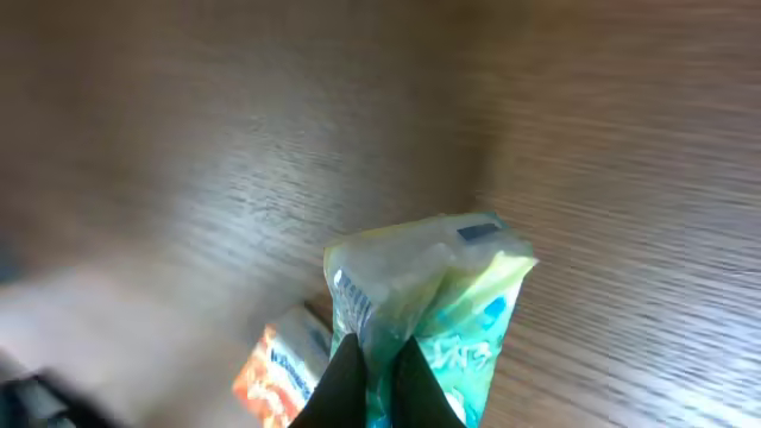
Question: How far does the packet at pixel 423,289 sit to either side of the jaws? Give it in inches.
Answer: I need to move sideways to line up with the packet at pixel 423,289, and the move is 0.4 inches to the right.

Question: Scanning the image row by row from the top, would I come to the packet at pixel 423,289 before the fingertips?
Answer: Yes.

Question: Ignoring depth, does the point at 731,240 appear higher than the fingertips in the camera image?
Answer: Yes.

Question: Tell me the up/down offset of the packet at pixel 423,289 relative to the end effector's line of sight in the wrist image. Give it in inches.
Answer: To line the gripper up with the packet at pixel 423,289 in its own frame, it must move 0.8 inches up.

